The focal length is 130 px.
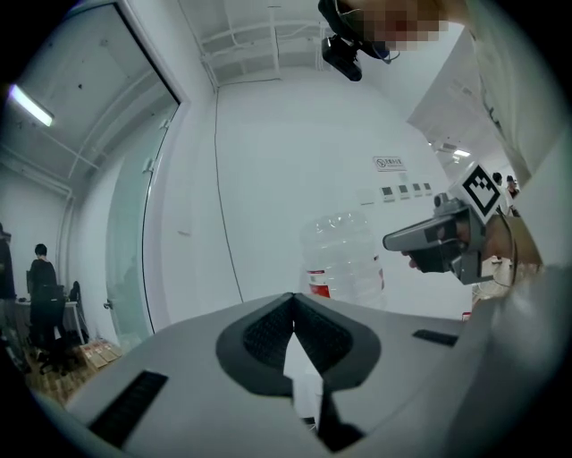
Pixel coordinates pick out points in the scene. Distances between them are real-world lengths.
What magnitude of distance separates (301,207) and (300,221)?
2.93 inches

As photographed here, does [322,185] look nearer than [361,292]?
No

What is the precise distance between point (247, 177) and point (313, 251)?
569mm

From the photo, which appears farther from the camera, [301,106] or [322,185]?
[301,106]

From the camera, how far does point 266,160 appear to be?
0.73 meters

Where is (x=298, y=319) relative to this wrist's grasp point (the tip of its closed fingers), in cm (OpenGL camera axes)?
(0.2, -2.0, 1.4)

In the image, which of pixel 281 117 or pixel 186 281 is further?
pixel 281 117

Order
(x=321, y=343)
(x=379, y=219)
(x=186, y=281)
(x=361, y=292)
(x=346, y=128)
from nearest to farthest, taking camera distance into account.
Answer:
(x=321, y=343) < (x=361, y=292) < (x=186, y=281) < (x=379, y=219) < (x=346, y=128)

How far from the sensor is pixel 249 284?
1.967ft

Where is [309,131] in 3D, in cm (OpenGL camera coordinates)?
(14.9, 64.5, -76.9)

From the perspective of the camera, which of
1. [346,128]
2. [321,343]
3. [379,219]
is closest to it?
[321,343]

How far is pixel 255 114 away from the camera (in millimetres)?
830

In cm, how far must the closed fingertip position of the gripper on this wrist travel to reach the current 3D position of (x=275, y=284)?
52.9

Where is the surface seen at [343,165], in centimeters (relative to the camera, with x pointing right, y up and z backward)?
(32.9, 37.1, -70.7)

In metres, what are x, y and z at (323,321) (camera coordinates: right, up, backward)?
(0.022, -0.057, -0.071)

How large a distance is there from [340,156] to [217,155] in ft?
2.55

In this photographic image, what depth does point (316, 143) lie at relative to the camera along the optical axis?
744mm

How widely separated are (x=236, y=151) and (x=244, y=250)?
0.62 meters

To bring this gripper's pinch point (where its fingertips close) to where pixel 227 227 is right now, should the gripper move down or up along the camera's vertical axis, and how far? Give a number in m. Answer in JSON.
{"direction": "up", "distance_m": 0.059}

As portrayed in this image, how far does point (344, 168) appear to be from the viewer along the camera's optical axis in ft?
2.30

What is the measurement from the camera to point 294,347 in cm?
51.1

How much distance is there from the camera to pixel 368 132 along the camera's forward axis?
759 mm

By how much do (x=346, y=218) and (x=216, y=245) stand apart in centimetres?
60.8

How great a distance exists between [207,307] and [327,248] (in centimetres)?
66.8

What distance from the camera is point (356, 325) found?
0.06 meters

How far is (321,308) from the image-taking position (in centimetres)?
8.1

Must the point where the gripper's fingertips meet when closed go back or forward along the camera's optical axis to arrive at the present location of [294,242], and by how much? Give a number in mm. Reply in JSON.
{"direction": "forward", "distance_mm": 521}
